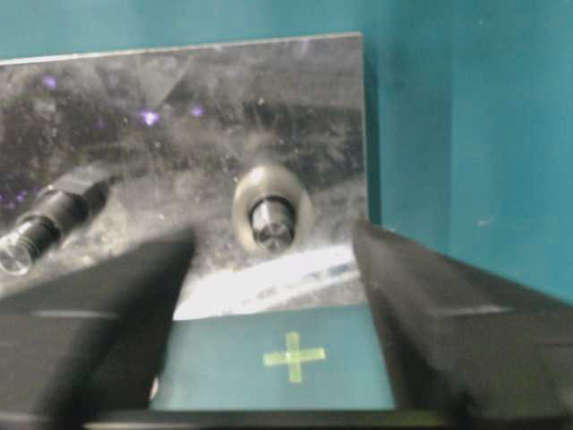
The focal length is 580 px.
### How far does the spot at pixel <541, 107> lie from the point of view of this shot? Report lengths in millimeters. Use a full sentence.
The camera is separated from the spot at pixel <541, 107> by 228 millimeters.

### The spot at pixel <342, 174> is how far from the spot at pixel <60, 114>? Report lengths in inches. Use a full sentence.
The Euclidean distance from the spot at pixel <60, 114> to the spot at pixel <342, 174> measures 3.9 inches.

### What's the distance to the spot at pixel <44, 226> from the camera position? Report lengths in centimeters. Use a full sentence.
The camera sees the spot at pixel <44, 226> at a depth of 16.8 centimeters.

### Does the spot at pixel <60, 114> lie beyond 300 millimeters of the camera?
no

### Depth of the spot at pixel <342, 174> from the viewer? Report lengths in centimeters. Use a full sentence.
The spot at pixel <342, 174> is at a depth of 20.5 centimeters.

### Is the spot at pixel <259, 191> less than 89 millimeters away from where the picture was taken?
no

